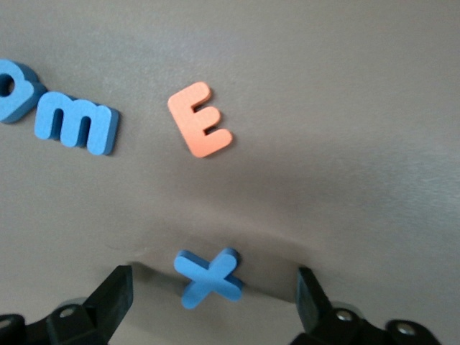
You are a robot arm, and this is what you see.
(1) To push the blue plus away from the blue letter @ (80, 122), should I put my hand on the right or left side of the blue plus, as seen from the camera?
Solution: left
(2) A gripper sweeps horizontally across the image from the right edge to the left edge. Which does it pass first, the orange letter @ (192, 123) or the blue letter @ (80, 122)?
Solution: the orange letter
(3) Rotate this image 180 degrees: would the blue plus then appear higher than the blue letter @ (80, 122)?
Solution: yes
